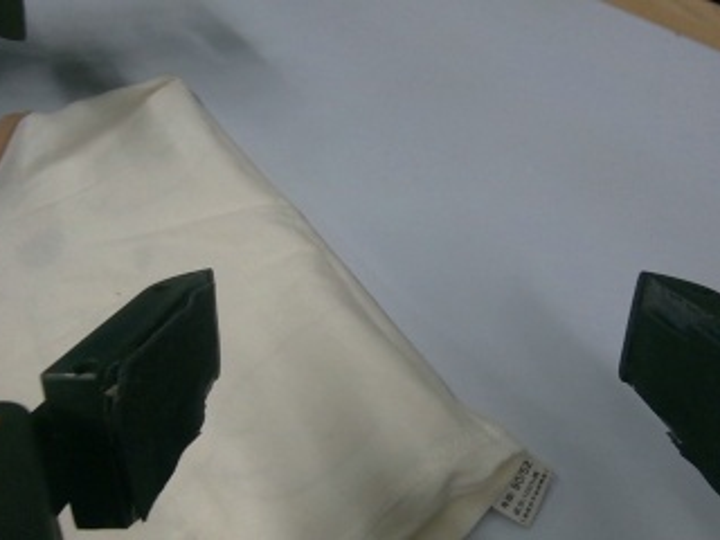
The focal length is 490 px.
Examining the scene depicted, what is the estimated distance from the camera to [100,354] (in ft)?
0.213

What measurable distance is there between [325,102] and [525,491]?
0.220 m

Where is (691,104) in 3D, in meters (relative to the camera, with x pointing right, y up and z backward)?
(0.178, 0.089, -0.256)

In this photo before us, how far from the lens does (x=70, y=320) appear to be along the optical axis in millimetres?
198

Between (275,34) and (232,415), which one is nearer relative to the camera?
(232,415)

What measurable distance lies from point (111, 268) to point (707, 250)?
0.829ft

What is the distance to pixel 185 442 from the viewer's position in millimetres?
78

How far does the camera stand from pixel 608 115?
25.4 centimetres

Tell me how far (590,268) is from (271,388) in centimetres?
13.4

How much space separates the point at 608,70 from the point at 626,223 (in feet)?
0.402

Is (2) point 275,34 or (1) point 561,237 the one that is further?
(2) point 275,34

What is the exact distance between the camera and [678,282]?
85 mm

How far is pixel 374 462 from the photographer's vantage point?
0.156 metres

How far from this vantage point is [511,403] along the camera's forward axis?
16.5cm

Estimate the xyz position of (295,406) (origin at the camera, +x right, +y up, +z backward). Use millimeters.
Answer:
(-22, -47, -170)

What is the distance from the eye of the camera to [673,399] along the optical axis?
0.080 metres

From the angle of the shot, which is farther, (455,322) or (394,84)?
(394,84)

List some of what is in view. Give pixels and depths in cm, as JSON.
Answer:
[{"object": "small white label", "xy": [525, 493], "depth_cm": 14.7}]
